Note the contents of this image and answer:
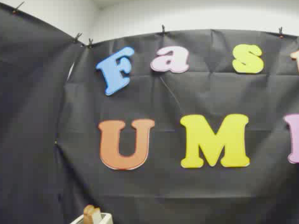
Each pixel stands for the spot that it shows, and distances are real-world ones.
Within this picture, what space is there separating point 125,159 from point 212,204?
1.764 ft

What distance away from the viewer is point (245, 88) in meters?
1.076

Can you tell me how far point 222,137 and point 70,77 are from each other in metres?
1.123

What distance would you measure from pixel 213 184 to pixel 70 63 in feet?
4.493

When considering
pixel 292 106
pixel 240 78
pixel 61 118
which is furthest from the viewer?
pixel 61 118

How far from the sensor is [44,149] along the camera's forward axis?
3.536 ft

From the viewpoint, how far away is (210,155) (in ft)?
3.224

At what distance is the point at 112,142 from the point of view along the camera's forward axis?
1.142 meters

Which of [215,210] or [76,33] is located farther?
[76,33]

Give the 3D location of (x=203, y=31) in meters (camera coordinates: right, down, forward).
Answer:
(0.322, -0.677, 1.326)

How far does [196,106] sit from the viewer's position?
1107mm

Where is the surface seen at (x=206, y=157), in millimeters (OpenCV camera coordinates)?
(290, 266, 985)

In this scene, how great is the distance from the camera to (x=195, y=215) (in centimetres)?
87.9

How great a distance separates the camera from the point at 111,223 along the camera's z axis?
62.5 centimetres

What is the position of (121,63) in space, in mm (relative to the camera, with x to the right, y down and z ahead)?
(-209, -386, 1363)

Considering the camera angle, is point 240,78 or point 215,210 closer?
point 215,210

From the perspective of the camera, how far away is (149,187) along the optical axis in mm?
1001

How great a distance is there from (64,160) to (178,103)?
77.8 centimetres

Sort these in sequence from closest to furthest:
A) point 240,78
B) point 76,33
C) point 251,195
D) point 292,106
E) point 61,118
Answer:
1. point 251,195
2. point 292,106
3. point 240,78
4. point 61,118
5. point 76,33

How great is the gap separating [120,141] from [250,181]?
747mm

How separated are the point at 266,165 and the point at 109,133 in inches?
34.82

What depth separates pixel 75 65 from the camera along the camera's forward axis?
4.673ft

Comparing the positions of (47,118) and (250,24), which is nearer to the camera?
(47,118)
